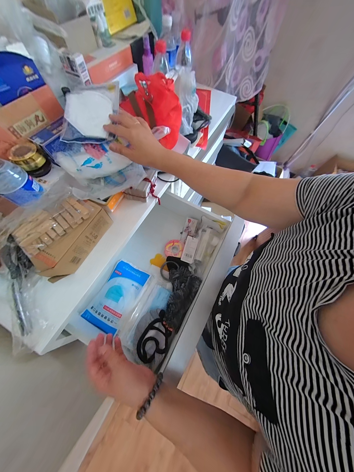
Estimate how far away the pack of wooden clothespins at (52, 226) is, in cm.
32.5
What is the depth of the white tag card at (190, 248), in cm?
56.5
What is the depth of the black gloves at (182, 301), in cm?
47.1
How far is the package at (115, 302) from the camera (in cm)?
49.6
